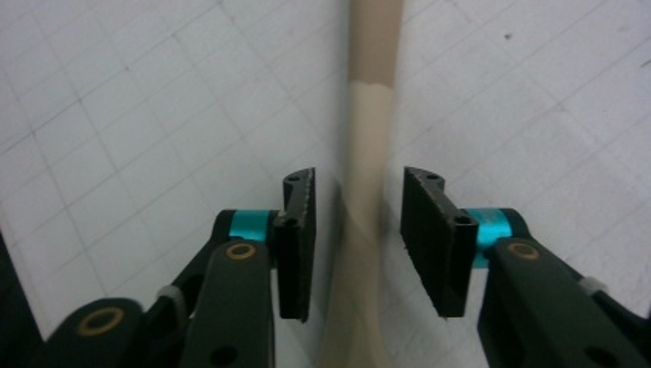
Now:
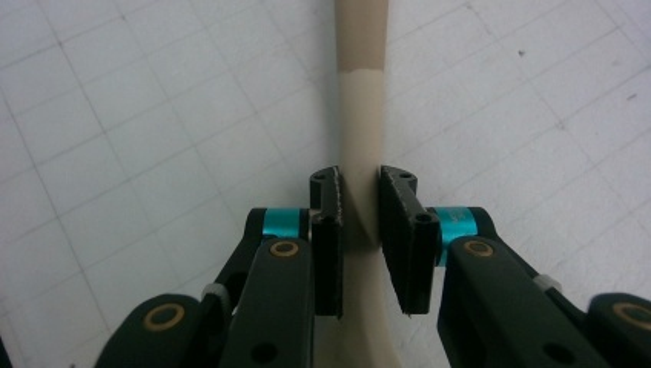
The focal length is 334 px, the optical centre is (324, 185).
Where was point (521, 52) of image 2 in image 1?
[507, 36]
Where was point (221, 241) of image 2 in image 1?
hidden
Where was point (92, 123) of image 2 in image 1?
[107, 165]
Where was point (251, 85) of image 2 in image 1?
[236, 111]
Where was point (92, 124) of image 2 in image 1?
[107, 166]
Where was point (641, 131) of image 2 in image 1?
out of view
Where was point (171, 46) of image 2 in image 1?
[166, 87]
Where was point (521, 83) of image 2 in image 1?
[509, 68]
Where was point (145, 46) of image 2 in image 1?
[145, 91]
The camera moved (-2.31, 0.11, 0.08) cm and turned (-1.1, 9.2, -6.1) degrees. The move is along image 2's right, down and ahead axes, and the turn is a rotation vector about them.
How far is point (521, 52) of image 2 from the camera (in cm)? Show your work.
In image 1: (507, 36)
Lens distortion: small
Without the rotation = (507, 36) rotated by (1.1, -9.2, 6.1) degrees = (457, 56)
Parallax in x = 457 - 521 = -64 px
Pixels from centre = 457 - 324 = 133 px
Depth = (focal length * move right - pixels from centre * move ahead) / parallax = (334 * (-2.31) - 133 * 0.08) / (-64) = (-771.54 - 10.64) / (-64) = -782.18 / (-64) = 12.2 cm
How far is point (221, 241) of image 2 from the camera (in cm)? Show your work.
In image 1: hidden, so can't triangulate
Estimated depth ≈ 10.6 cm
